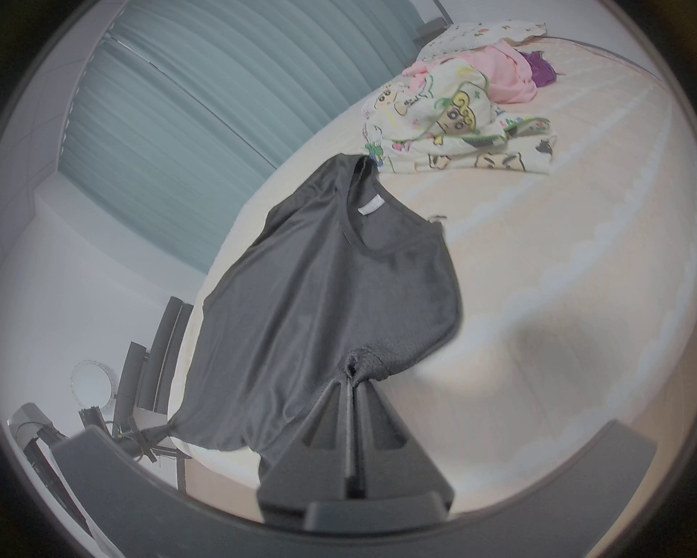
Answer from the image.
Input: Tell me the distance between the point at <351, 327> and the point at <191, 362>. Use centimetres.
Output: 48.6 cm
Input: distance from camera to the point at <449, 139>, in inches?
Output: 5.6 in
